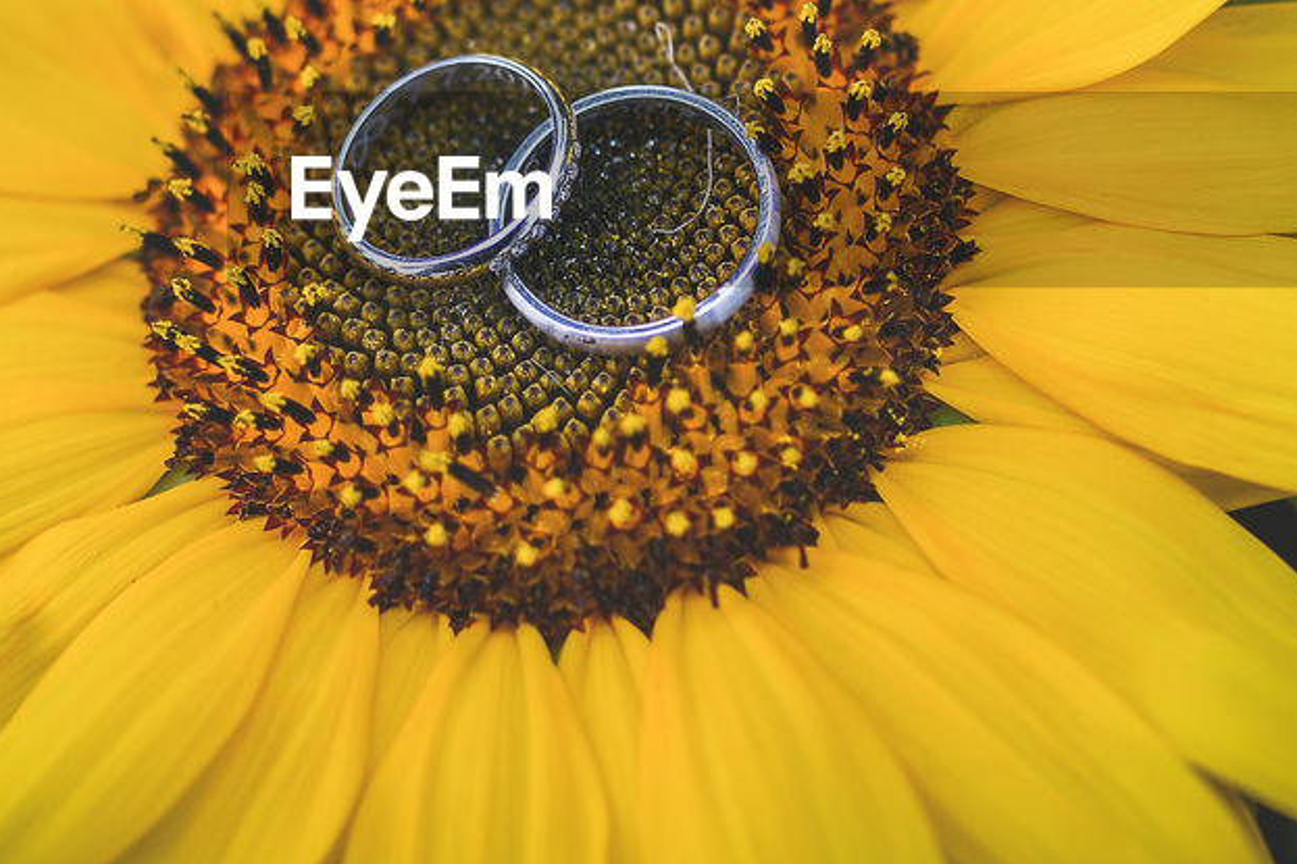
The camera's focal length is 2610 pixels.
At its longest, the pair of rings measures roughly 3.4 cm.
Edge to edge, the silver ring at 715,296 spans 2.1 cm.
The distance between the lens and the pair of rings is 20.7 cm.
